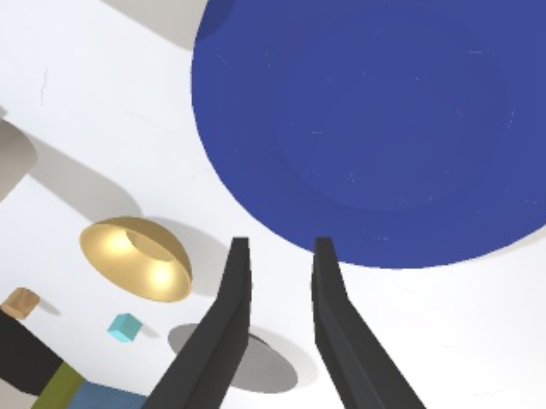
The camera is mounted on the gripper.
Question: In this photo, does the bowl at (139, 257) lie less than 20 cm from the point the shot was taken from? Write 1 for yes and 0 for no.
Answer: 0

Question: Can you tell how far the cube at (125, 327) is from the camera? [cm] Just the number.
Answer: 46.2

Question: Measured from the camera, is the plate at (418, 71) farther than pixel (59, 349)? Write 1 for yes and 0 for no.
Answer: 0

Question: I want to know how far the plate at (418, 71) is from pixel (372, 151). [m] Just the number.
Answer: 0.050

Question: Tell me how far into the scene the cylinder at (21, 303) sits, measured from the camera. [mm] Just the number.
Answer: 497

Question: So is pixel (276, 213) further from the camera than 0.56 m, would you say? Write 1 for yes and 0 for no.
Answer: 0

